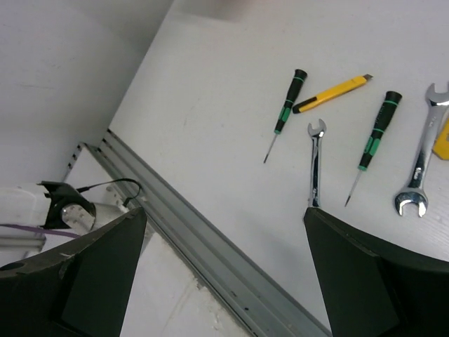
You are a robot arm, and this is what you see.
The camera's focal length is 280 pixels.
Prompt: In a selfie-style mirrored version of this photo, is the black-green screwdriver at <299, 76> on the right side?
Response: no

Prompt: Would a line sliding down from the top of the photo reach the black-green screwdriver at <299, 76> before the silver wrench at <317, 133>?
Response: yes

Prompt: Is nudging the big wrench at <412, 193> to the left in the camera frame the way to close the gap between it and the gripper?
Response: yes

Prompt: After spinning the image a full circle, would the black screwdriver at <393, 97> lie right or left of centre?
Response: right

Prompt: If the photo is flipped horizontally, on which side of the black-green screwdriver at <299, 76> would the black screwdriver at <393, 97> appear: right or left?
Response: left

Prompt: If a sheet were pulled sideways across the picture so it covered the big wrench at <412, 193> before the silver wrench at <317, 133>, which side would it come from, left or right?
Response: right

